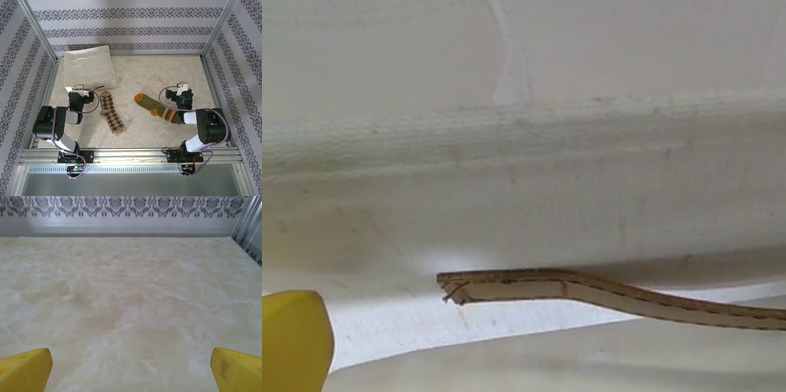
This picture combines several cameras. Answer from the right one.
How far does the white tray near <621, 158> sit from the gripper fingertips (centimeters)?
3.3
